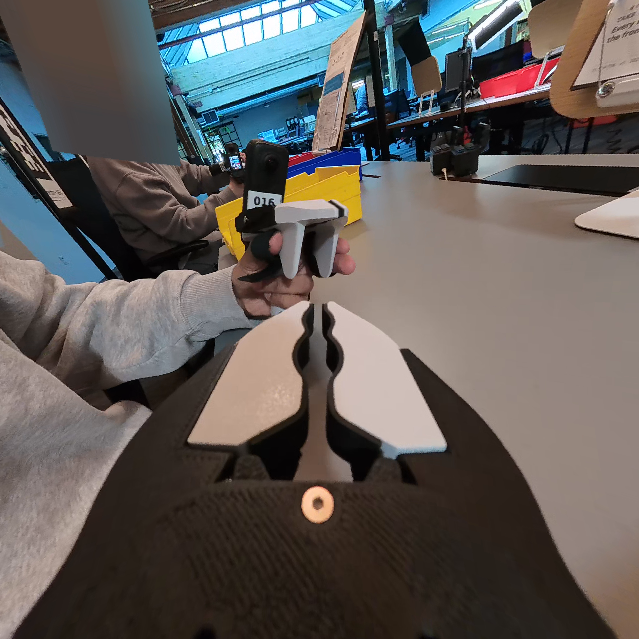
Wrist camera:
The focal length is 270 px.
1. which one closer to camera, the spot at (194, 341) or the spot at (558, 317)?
Going with the spot at (558, 317).
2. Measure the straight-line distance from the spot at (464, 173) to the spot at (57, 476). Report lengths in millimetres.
Close to 830mm.
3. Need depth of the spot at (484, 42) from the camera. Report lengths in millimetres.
The spot at (484, 42) sits about 1620mm away.
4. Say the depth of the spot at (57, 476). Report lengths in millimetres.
That's 212mm.
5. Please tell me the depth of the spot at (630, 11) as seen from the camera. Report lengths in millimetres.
The spot at (630, 11) sits about 239mm away.
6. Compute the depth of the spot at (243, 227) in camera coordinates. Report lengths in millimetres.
About 247mm.
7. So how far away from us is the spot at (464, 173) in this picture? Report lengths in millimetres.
Depth: 628mm.
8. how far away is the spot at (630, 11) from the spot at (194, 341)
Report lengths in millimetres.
Around 554mm, point to point.
